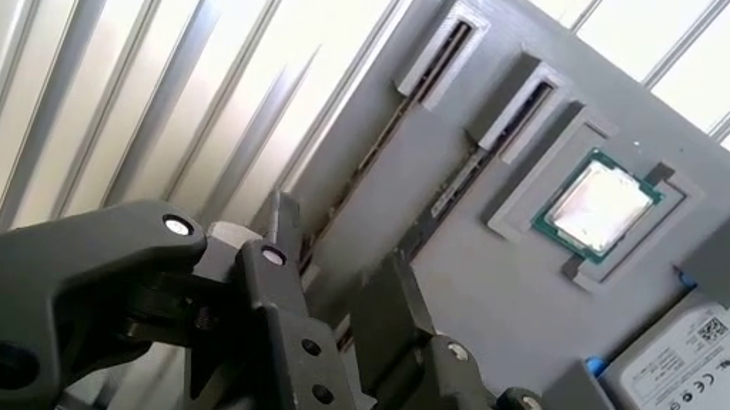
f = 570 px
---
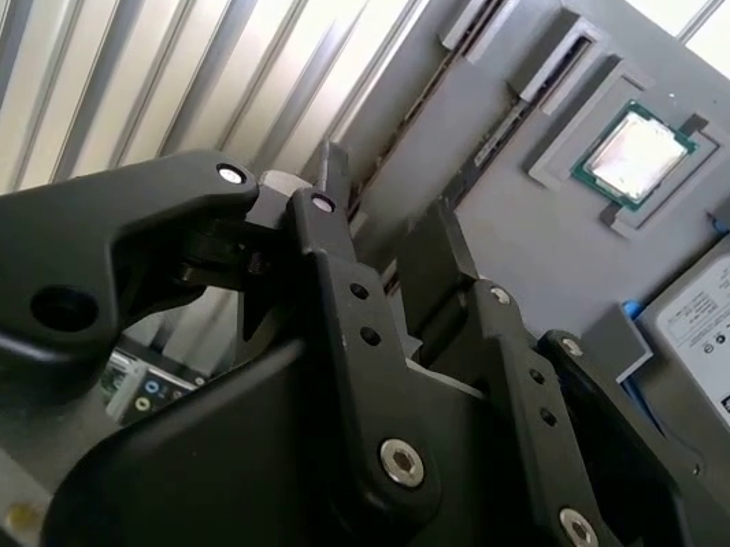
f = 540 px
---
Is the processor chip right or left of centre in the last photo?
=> right
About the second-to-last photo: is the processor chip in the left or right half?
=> right
